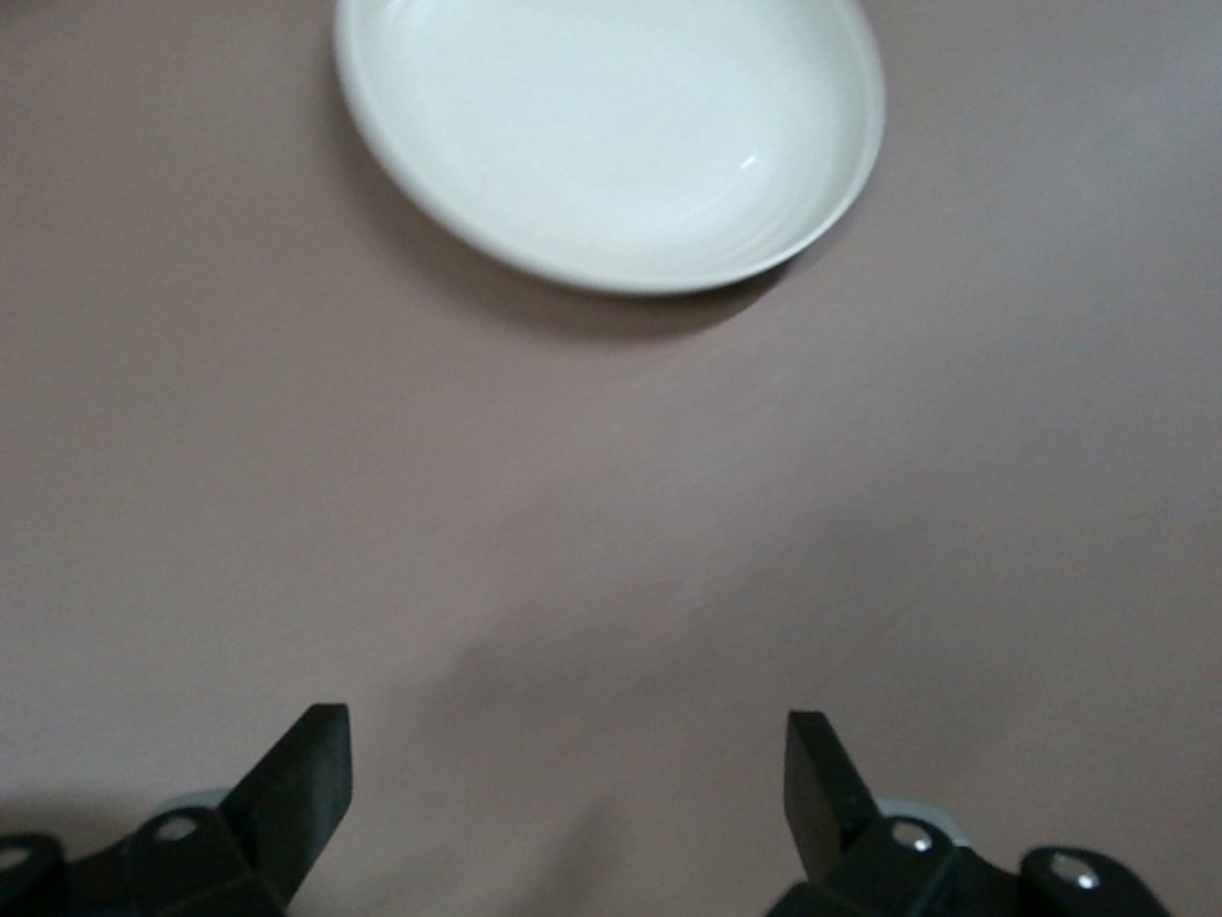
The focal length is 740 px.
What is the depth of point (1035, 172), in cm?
33.1
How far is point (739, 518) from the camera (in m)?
0.256
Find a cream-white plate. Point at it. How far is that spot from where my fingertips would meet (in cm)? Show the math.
Where the fingertips would meet: at (570, 746), depth ≈ 16.4 cm
Cream-white plate: at (613, 144), depth ≈ 28.7 cm
Forward = object depth - fingertip depth = 28.7 - 16.4 = 12.3 cm
Right of the fingertips ≈ 0.9 cm
Down from the fingertips ≈ -18.8 cm
Total distance = sqrt(forward^2 + right^2 + down^2) = sqrt(12.3^2 + 0.9^2 + (-18.8)^2) = 22.5 cm
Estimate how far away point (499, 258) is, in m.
0.266
